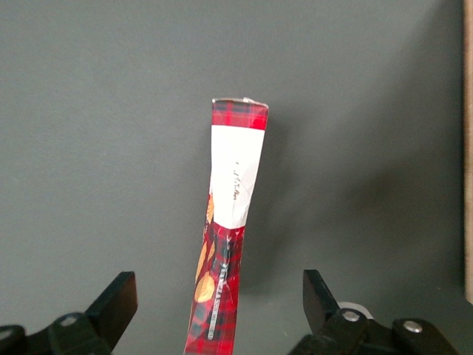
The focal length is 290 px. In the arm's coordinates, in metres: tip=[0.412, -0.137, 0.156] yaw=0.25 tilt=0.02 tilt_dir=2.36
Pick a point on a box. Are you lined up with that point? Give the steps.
Box: at (225, 252)
Where the gripper would land: (222, 243)
Gap right in the picture ≈ 0.002 m
Gap up in the picture ≈ -0.007 m
Picture right, in the arm's axes = (cos(yaw), sin(yaw)) = (cos(0.25), sin(0.25)) = (0.969, 0.247)
Picture up, in the arm's axes = (-sin(yaw), cos(yaw)) = (-0.247, 0.969)
Move = gap right · picture right + gap up · picture up = 0.002 · (0.969, 0.247) + (-0.007) · (-0.247, 0.969) = (0.004, -0.006) m
Goal = tip + move = (0.412, -0.137) + (0.004, -0.006) = (0.416, -0.143) m
Length of the move = √(0.004² + (-0.006)²) = 0.007 m
Lined up (within 0.02 m)? 0.007 < 0.02, so yes
